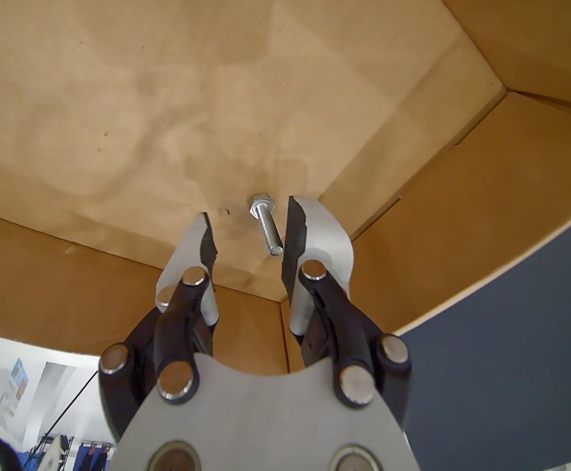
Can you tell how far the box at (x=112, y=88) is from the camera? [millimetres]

Somewhere near 90 mm.

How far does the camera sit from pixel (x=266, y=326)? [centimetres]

Its depth is about 19.0 cm.

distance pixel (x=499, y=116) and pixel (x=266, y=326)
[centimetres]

They're about 19.1 cm apart.

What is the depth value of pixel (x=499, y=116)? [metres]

About 0.110 m from the camera.

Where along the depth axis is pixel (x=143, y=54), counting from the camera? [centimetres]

Roughly 8.3 cm.

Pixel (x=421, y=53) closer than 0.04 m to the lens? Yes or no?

no

